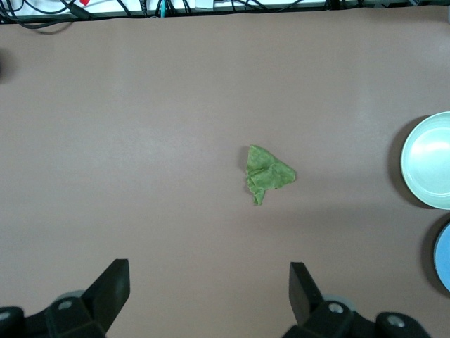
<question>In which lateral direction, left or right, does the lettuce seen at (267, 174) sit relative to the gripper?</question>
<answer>Right.</answer>
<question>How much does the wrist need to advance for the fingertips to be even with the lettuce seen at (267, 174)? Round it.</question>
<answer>16 in.</answer>
